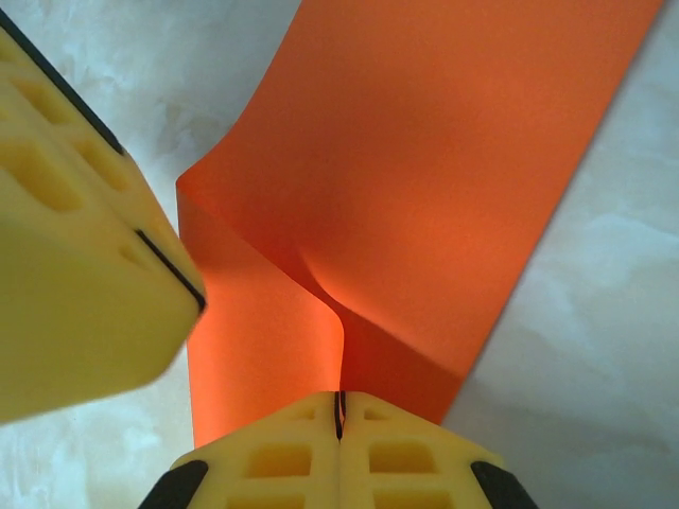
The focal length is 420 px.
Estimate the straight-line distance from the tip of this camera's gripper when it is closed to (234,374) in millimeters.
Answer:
34

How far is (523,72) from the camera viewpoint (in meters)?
0.10

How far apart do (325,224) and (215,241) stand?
37 mm

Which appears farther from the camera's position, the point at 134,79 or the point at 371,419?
the point at 134,79

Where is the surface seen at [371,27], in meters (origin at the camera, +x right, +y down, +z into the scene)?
(0.009, -0.066, 0.118)

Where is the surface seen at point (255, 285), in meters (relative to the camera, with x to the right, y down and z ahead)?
(-0.023, 0.007, 0.115)

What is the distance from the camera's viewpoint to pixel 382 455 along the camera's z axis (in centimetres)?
7.2

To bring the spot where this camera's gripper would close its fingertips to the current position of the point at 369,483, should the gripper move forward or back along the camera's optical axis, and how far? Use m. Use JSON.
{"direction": "back", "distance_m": 0.035}

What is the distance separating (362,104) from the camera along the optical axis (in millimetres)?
114

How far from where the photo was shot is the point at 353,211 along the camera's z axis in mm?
107

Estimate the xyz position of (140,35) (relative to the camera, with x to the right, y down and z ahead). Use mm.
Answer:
(-86, -96, 178)

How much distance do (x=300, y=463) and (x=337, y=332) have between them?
35 mm

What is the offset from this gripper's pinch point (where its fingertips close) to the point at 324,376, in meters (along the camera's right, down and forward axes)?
(-0.004, -0.007, 0.006)

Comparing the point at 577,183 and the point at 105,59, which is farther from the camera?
the point at 105,59

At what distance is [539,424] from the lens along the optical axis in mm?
80

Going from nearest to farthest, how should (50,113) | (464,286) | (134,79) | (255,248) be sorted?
(50,113) → (464,286) → (255,248) → (134,79)

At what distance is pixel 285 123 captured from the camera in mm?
125

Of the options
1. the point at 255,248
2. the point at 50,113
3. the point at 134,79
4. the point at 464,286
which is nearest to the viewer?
the point at 50,113

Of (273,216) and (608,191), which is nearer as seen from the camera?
(608,191)

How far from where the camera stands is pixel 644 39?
0.09 metres

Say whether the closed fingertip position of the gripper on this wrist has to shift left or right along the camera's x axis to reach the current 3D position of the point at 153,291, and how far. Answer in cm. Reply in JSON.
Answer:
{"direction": "left", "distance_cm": 2.6}

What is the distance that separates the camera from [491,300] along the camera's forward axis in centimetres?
8.9

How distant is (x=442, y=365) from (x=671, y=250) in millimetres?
48

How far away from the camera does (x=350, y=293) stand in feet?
0.34

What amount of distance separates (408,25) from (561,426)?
0.10 m

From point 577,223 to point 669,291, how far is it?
2.0cm

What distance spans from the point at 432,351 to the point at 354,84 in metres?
0.07
